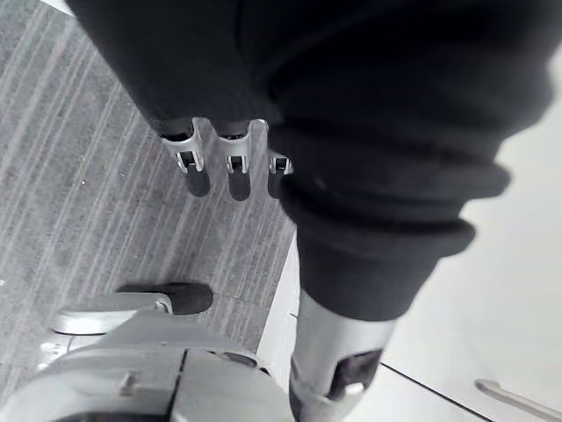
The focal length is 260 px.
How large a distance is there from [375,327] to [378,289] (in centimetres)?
1.3

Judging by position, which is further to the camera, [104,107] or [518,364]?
[104,107]

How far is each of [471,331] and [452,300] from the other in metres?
0.035

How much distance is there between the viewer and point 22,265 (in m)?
0.454

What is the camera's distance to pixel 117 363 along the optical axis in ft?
0.471

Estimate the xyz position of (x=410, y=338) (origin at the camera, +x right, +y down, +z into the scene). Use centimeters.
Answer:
(15.0, 15.4, 32.9)

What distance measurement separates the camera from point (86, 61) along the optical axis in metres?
0.477

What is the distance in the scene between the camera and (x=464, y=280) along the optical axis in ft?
0.969

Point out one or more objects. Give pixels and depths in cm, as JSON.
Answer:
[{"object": "grey floor", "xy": [79, 175], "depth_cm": 47.5}]

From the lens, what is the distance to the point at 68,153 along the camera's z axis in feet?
1.539

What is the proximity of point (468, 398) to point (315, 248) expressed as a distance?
0.309m

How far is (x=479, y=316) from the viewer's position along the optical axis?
0.274 meters

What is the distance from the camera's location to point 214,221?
1.827ft

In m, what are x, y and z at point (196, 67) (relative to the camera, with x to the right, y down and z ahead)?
(-0.023, -0.037, 0.067)

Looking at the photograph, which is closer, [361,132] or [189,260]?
[361,132]

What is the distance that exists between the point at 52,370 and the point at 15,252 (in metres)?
0.460

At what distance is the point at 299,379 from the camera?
86 mm

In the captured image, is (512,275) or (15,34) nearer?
(512,275)
